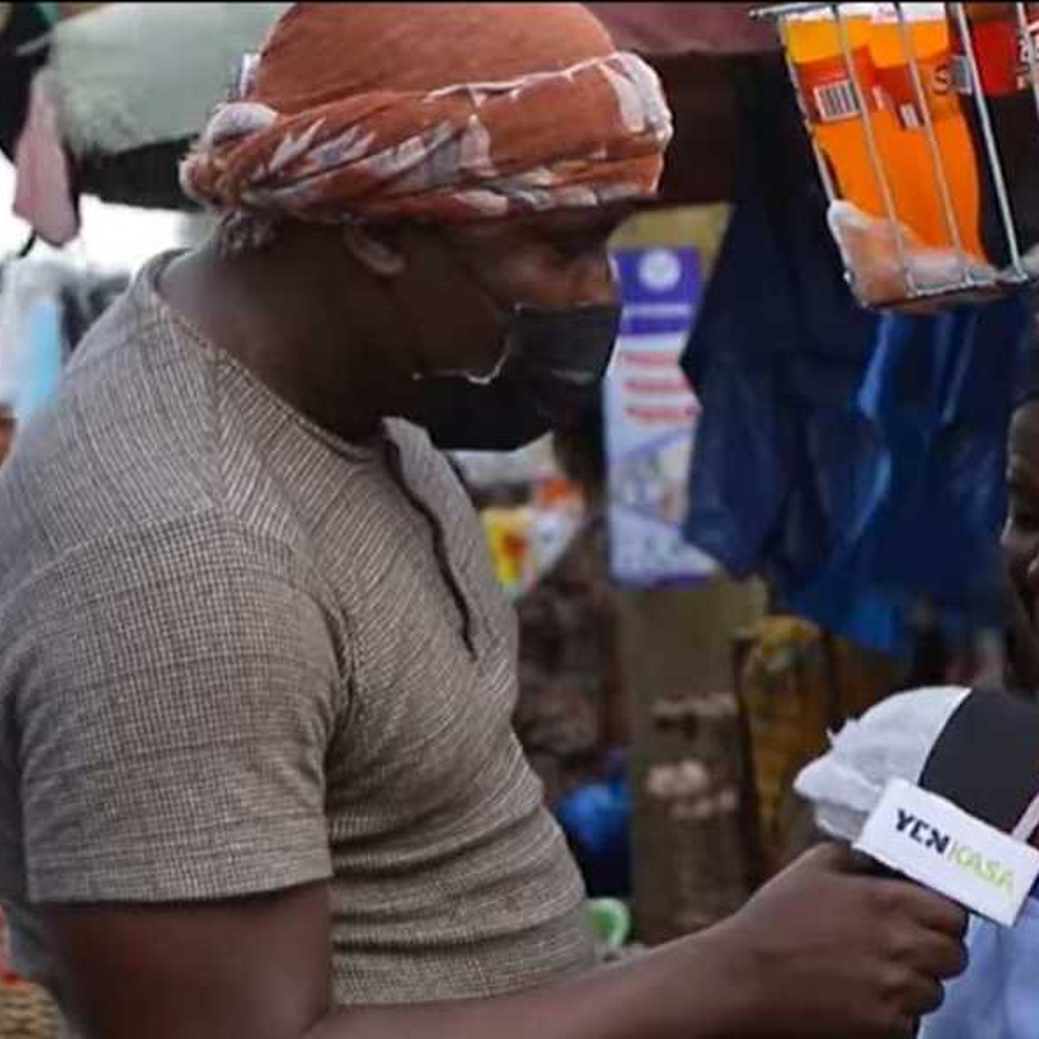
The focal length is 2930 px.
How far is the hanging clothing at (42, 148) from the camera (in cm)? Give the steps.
Edges: (39, 71), (55, 246)
Real size ~ 23.9 cm
Size in the image = sqrt((55 - 39)**2 + (246 - 71)**2) = 176 px
Depth = focal length * real size / size in the image = 2930 * 23.9 / 176 = 397.9 cm
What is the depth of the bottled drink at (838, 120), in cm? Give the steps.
Edges: (817, 6), (867, 213)
Real size ~ 19.5 cm
Size in the image = sqrt((867 - 817)**2 + (213 - 6)**2) = 213 px
Depth = focal length * real size / size in the image = 2930 * 19.5 / 213 = 268.2 cm
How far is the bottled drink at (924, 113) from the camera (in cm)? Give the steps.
Edges: (906, 4), (941, 247)
Real size ~ 22.2 cm
Size in the image = sqrt((941 - 906)**2 + (247 - 4)**2) = 246 px
Depth = focal length * real size / size in the image = 2930 * 22.2 / 246 = 264.4 cm
